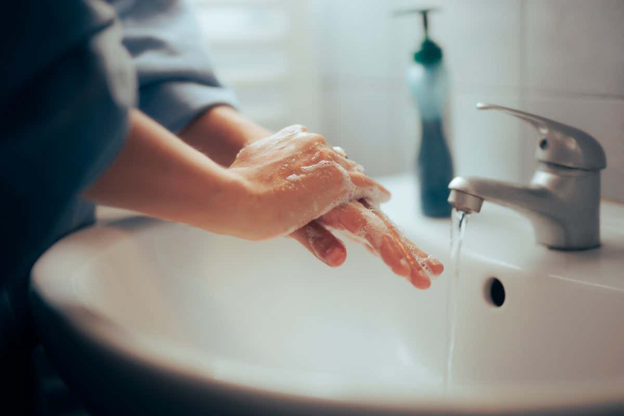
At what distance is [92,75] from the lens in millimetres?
363

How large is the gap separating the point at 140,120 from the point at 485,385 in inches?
11.0

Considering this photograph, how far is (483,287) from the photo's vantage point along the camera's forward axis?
2.05ft

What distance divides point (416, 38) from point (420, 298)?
0.42 metres

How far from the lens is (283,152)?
56 centimetres

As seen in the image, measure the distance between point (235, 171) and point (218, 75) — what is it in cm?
54

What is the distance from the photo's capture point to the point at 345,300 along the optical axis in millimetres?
725

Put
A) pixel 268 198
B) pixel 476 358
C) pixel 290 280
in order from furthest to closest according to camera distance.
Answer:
pixel 290 280, pixel 476 358, pixel 268 198

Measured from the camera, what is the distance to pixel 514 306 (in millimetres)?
595

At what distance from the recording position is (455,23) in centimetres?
82

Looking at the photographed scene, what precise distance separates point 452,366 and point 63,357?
36 cm

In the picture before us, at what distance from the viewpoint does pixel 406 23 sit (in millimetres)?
931

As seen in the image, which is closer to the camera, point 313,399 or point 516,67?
point 313,399

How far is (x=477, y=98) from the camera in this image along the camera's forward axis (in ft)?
2.63

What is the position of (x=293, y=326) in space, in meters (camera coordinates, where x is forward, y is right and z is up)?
(0.70, -0.02, -0.13)

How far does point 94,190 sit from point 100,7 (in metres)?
0.12

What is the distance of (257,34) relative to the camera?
3.41 feet

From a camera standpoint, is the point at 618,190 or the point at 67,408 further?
the point at 67,408

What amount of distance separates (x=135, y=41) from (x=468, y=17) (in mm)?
411

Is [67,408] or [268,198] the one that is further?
[67,408]

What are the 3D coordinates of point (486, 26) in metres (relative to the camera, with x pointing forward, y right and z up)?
(0.78, 0.21, 0.22)

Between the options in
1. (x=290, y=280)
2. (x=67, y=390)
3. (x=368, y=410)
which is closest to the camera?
(x=368, y=410)

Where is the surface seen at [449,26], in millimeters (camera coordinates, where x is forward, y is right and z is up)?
(830, 181, 239)
